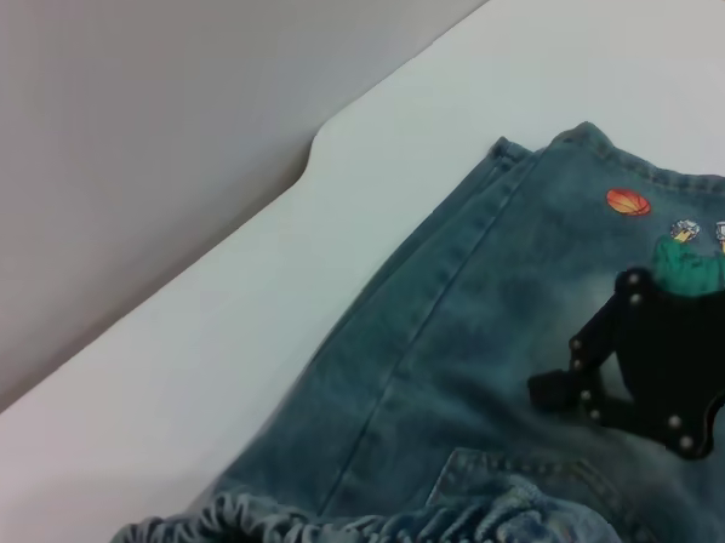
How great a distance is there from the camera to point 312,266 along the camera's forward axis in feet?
1.48

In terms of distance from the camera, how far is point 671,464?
14.38 inches

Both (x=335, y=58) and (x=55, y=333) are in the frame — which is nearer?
(x=55, y=333)

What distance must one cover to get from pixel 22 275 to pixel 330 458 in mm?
177

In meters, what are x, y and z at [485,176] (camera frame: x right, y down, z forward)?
(0.084, -0.065, 0.509)

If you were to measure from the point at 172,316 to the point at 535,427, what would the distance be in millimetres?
207

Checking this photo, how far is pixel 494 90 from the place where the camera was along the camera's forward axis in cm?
56.6

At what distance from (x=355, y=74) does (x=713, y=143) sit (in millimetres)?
267

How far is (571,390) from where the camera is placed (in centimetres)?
36.8

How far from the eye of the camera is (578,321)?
1.433ft

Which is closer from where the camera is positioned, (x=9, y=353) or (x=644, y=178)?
(x=9, y=353)

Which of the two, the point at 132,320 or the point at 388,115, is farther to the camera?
the point at 388,115

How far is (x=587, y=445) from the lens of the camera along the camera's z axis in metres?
0.38

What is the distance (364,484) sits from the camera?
1.194 ft

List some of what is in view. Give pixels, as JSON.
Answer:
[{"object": "waistband", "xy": [332, 532]}]

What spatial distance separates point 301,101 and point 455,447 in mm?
242

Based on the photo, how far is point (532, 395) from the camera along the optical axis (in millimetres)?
388

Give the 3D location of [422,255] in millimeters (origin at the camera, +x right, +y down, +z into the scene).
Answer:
(37, -10, 457)
